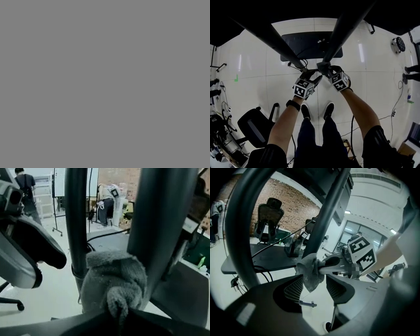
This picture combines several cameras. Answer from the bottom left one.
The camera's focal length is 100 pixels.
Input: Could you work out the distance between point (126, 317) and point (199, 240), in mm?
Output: approx 1489 millimeters
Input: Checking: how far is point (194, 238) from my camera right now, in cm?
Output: I'd say 81.6 centimeters.
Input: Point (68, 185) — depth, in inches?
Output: Somewhere near 7.3 inches.
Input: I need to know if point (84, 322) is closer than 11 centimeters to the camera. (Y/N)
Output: Y
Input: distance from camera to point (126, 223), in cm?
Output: I'd estimate 289.6 centimeters.
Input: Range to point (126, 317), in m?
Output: Around 0.082 meters.
